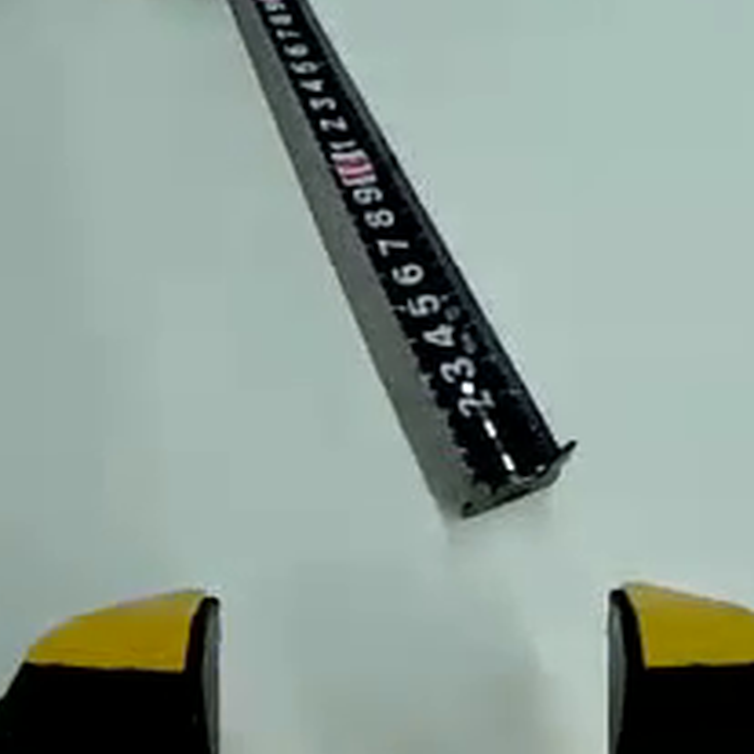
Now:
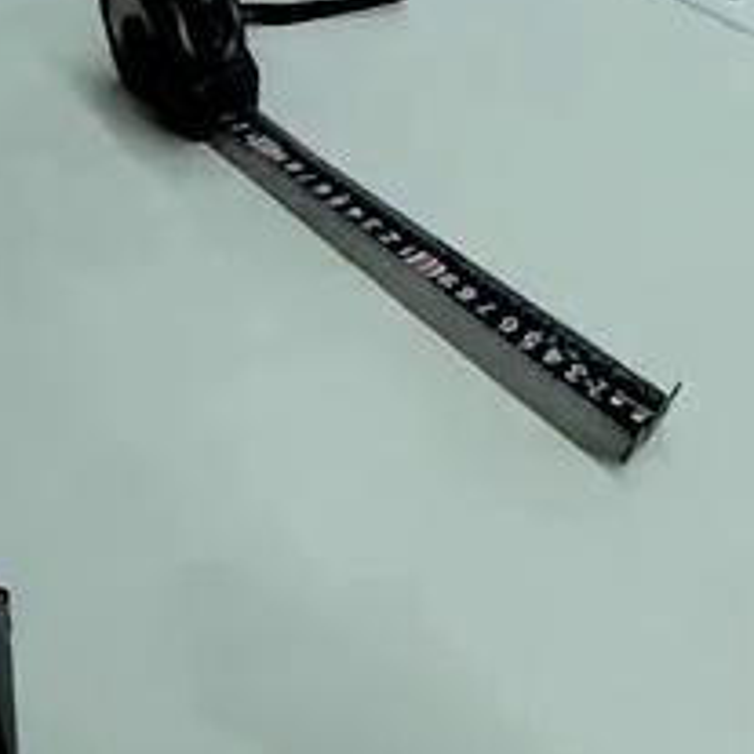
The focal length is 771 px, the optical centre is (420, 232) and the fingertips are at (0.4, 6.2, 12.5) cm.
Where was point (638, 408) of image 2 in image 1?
[515, 451]
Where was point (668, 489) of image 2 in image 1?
[519, 577]
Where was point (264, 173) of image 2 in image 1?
[250, 19]
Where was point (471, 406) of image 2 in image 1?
[341, 373]
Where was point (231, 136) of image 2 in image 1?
out of view
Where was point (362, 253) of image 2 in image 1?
[295, 134]
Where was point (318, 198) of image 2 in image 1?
[285, 59]
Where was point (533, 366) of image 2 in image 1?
[405, 343]
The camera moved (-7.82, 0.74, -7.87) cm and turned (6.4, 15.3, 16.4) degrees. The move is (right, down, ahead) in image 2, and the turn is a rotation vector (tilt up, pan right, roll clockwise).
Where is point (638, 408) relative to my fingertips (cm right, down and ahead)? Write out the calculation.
In image 1: (515, 451)
Lens distortion: small
With the camera's turn undone = (515, 451) rotated by (-6.4, -15.3, -16.4) degrees = (383, 537)
Disparity in x = 383 - 638 = -255 px
Pixels from centre = 383 - 420 = -37 px
Depth = (focal length * move right - pixels from centre * move ahead) / disparity = (771 * (-7.82) - (-37) * (-7.87)) / (-255) = (-6029.22 - 291.19) / (-255) = -6320.41 / (-255) = 24.8 cm
Right of the camera ≈ 7.3 cm
Down from the camera ≈ 5.9 cm
Offset = (right, down, depth) - fingertips = (7.3, 5.9, 24.8) - (0.4, 6.2, 12.5) = (6.9, -0.3, 12.3) cm
Would closing now pinch that exact spot? no
